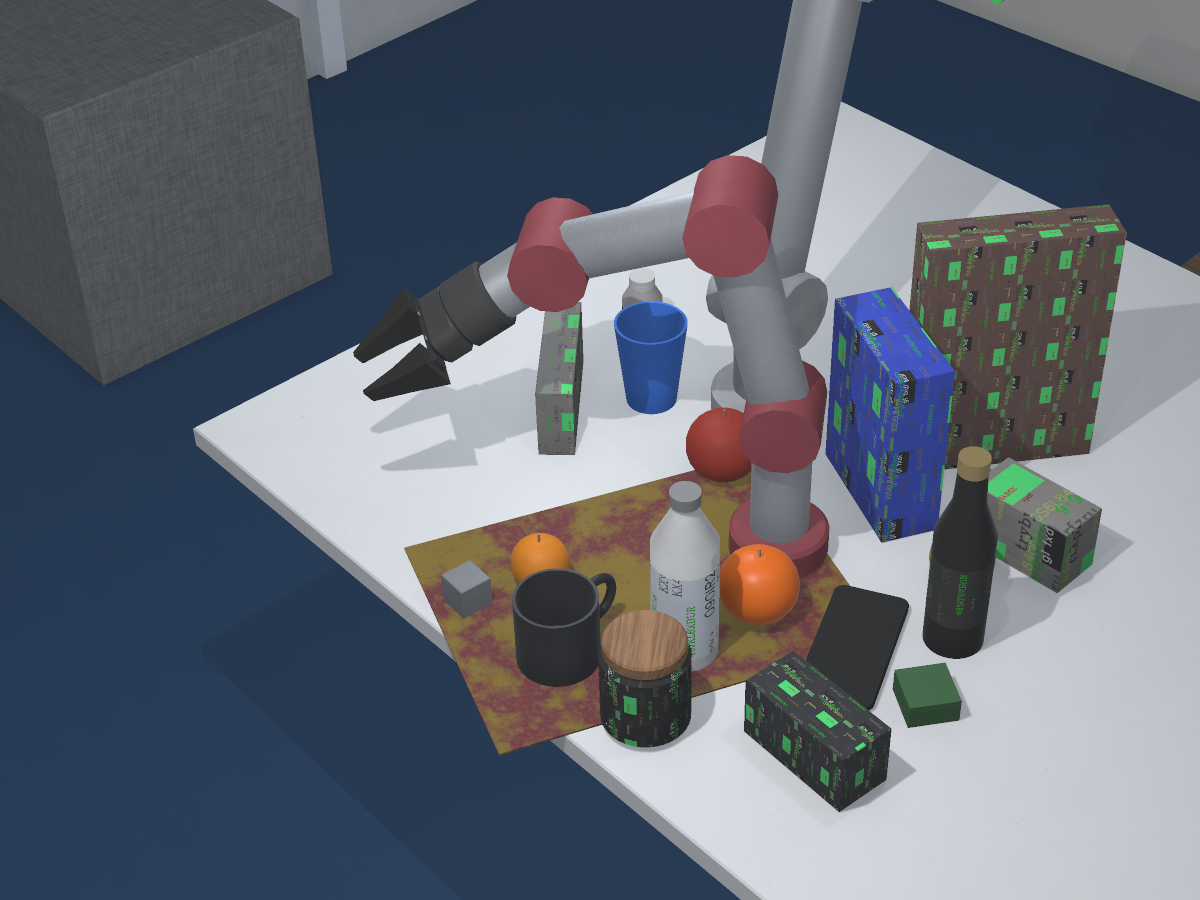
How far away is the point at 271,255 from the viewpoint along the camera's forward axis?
396.4cm

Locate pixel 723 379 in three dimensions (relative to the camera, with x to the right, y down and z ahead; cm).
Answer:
(13.9, -7.9, 225.7)

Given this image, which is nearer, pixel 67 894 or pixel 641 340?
pixel 641 340

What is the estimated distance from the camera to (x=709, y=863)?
1.79 meters

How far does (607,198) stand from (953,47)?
3.419 feet

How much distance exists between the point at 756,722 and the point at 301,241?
235.6 cm

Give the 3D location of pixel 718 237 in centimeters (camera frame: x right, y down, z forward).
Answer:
(10.6, -19.1, 180.3)

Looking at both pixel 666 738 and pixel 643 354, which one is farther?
pixel 643 354

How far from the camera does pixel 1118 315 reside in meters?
2.39

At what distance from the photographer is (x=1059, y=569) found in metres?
2.01

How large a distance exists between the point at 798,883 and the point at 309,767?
146.3cm

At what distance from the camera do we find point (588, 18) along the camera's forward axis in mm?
4942

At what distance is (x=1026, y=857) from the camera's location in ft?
5.81

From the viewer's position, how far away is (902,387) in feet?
6.45

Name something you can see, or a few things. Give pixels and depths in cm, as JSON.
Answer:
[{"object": "box", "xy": [888, 413], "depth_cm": 199.3}]

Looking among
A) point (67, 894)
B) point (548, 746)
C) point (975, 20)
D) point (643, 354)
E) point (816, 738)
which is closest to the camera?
point (816, 738)

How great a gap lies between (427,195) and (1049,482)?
250.4 centimetres

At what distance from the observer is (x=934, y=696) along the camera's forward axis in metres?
1.89
